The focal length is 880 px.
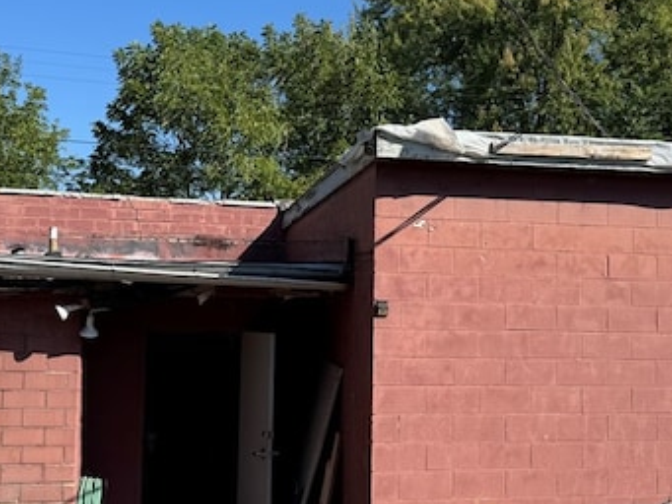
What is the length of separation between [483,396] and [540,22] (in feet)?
66.8

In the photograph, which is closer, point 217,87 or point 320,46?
point 217,87

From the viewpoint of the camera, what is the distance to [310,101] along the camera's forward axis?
82.3 ft

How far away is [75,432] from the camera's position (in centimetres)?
705

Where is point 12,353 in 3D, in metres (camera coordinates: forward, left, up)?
(6.98, 2.56, -0.81)

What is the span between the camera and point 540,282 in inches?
249

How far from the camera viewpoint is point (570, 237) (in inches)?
252

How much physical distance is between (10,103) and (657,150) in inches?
787

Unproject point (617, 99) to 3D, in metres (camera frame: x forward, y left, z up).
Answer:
(25.01, -8.04, 4.35)

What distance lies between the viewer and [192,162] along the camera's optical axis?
67.1 feet

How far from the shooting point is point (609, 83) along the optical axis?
24.9m

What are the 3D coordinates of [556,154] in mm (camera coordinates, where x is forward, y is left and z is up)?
(6222, -1569, 691)

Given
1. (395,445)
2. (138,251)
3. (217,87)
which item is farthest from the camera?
(217,87)

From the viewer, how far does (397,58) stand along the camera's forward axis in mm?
26696

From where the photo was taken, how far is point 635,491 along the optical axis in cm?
634

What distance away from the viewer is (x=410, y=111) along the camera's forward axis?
87.8 feet

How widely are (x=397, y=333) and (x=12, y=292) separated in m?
3.12

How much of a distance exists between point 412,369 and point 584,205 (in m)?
1.78

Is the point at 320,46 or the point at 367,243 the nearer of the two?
the point at 367,243

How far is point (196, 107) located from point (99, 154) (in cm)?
354

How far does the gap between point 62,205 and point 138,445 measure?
3196mm

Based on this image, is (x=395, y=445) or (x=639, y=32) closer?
(x=395, y=445)

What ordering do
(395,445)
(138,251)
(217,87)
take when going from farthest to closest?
(217,87), (138,251), (395,445)
